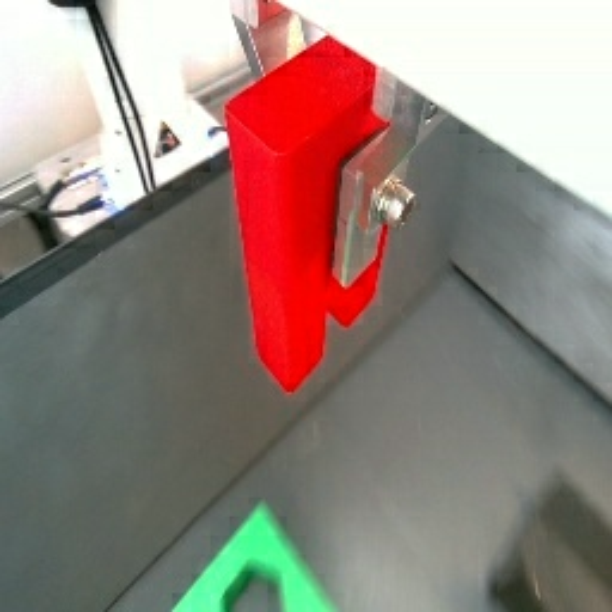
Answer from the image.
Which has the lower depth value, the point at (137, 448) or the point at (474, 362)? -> point at (137, 448)
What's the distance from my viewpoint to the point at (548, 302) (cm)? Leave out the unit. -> 45.0
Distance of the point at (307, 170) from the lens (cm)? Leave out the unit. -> 11.2
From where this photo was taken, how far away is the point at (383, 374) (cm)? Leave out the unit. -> 44.5
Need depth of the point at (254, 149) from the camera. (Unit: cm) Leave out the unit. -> 10.9
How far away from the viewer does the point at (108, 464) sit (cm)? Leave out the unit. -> 32.5
